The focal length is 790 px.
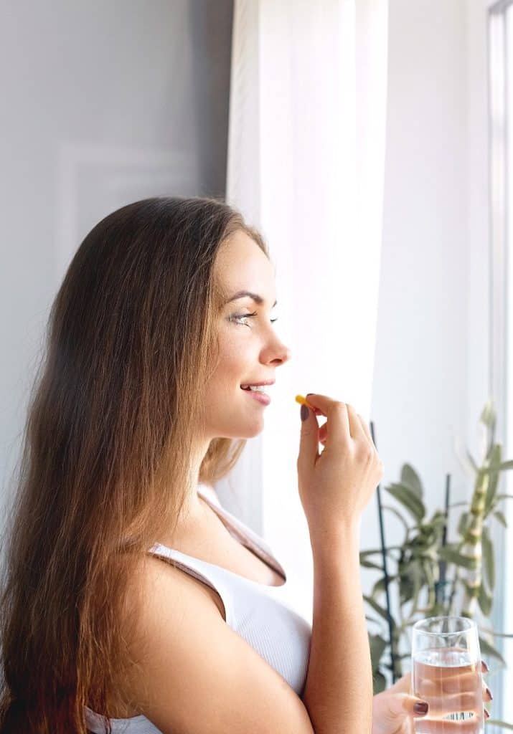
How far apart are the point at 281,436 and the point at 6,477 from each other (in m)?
0.55

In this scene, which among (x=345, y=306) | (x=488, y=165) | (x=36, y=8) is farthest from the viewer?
(x=488, y=165)

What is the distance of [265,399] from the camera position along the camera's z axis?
936 millimetres

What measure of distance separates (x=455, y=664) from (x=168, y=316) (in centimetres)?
47

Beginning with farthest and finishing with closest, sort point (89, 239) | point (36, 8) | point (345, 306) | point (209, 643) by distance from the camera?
point (36, 8) → point (345, 306) → point (89, 239) → point (209, 643)

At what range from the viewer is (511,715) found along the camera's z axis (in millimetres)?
1844

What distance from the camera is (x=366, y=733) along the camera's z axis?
0.85 metres

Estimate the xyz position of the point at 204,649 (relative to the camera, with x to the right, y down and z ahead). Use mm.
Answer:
(-50, 274, 766)

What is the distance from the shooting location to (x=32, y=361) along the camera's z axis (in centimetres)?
154

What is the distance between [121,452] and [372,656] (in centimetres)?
81

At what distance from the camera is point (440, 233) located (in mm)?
1848

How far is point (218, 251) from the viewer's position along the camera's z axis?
0.90 m

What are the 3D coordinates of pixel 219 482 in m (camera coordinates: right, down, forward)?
(-0.08, 0.24, 1.62)

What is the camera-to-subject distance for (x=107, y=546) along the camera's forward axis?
80cm

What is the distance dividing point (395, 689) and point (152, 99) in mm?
1183

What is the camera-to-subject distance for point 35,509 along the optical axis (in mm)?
889

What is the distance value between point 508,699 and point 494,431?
63 cm

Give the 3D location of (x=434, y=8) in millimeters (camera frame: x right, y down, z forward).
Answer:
(406, -820, 1804)

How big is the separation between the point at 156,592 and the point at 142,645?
5 cm

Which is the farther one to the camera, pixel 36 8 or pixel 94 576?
pixel 36 8

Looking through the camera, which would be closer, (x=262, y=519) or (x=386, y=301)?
(x=262, y=519)

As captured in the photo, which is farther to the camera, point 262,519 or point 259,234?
point 262,519

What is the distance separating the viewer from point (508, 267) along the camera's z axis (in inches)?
71.2
